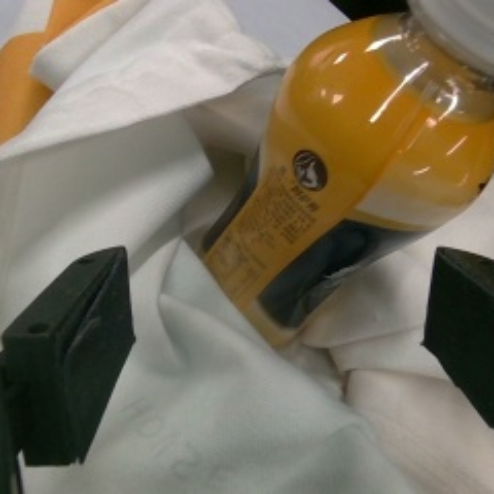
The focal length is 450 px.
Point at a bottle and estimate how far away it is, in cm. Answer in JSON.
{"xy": [375, 159], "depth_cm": 9.9}
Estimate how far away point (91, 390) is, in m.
0.08
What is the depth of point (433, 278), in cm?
9.7
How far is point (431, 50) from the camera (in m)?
0.09
